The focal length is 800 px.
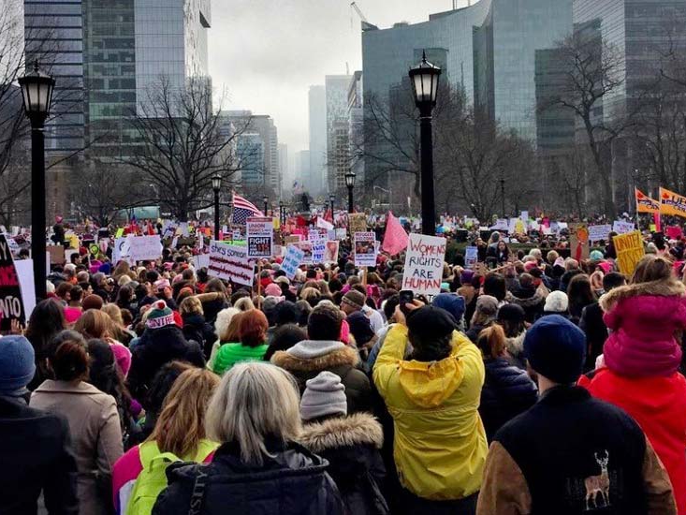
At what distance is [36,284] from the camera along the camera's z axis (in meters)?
12.4

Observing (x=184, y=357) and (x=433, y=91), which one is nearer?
(x=184, y=357)

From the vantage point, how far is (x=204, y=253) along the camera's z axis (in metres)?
24.1

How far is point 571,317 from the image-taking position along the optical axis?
9.25m

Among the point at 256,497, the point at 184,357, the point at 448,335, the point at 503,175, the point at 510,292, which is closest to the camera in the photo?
the point at 256,497

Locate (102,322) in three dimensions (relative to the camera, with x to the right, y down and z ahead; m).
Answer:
(-2.20, 0.60, 7.38)

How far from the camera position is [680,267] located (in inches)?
543

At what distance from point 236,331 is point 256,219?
7.90m

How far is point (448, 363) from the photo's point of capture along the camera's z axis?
4.82 meters

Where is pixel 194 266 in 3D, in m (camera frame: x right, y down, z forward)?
(-3.77, 0.23, 20.38)

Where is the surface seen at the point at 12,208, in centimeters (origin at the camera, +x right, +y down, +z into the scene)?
(-2278, -339, 5588)

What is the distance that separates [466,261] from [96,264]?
10181 millimetres

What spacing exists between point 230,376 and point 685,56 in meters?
63.8

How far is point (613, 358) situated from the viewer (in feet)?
15.2

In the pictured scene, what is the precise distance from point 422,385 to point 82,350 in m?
2.12

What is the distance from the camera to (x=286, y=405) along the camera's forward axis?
3.37 m

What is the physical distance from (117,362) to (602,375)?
13.4 ft

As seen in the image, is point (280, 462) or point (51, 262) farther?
point (51, 262)

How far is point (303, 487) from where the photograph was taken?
3.25 meters

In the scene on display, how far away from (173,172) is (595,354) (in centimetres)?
4755

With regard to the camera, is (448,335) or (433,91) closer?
(448,335)

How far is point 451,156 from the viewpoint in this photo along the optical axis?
176ft

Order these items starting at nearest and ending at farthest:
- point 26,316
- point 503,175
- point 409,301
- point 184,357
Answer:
point 184,357, point 409,301, point 26,316, point 503,175
